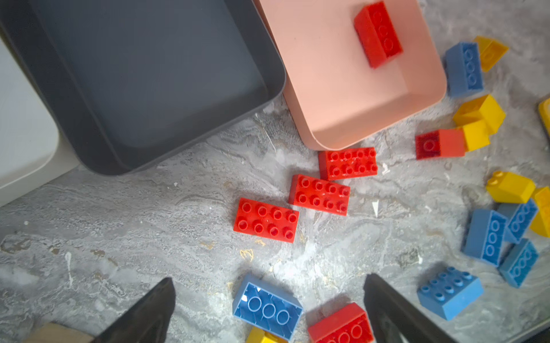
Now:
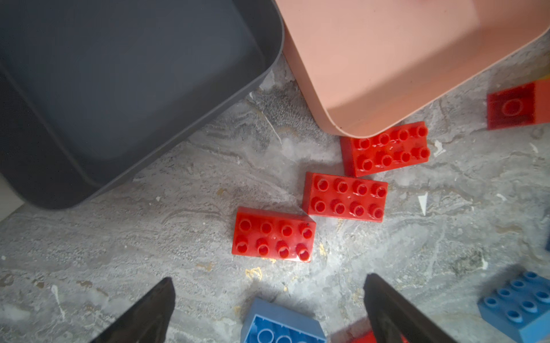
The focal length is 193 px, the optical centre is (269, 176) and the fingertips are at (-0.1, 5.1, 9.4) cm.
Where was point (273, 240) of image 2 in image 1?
[266, 222]
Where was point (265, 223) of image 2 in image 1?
[262, 207]
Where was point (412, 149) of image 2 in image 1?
[366, 164]
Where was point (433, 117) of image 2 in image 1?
[381, 147]
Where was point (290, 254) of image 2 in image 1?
[279, 234]
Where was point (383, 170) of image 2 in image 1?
[347, 178]
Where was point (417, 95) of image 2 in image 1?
[370, 129]
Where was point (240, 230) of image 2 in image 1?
[242, 211]
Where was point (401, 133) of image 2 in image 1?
[358, 153]
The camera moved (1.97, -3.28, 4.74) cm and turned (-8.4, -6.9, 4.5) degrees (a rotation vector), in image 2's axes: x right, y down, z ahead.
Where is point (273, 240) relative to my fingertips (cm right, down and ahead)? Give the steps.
Same point in image 1: (266, 222)
Lens distortion: small
Corrected for the turn = (266, 222) rotated by (8.4, 6.9, -4.5) degrees = (292, 192)
Shift in y = 192 − 240 = -48 px
Pixels from centre = 192 − 176 = 16 px
Depth = (focal length × move down − pixels from centre × move ahead) ÷ shift = (193 × (-3.28) − 16 × 4.74) ÷ (-48) = (-633.04 − 75.84) ÷ (-48) = -708.88 ÷ (-48) = 14.8 cm
Right of the camera ≈ 0.3 cm
Down from the camera ≈ 4.6 cm
Offset = (right, down, depth) − fingertips = (0.3, 4.6, 14.8) − (-0.1, 5.1, 9.4) = (0.4, -0.5, 5.4) cm
Between the fingers? no
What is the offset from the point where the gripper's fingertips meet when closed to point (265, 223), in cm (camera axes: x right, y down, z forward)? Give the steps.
Same point in image 1: (262, 207)
Lens distortion: small
Corrected for the turn = (262, 207) rotated by (8.4, 6.9, -4.5) degrees = (287, 178)
Shift in y = 178 − 223 = -45 px
Pixels from centre = 178 − 176 = 2 px
Depth = (focal length × move down − pixels from centre × move ahead) ÷ shift = (193 × (-3.28) − 2 × 4.74) ÷ (-45) = (-633.04 − 9.48) ÷ (-45) = -642.52 ÷ (-45) = 14.3 cm
Right of the camera ≈ -0.3 cm
Down from the camera ≈ 3.2 cm
Offset = (right, down, depth) − fingertips = (-0.3, 3.2, 14.3) − (-0.1, 5.1, 9.4) = (-0.2, -1.9, 4.9) cm
Between the fingers? no
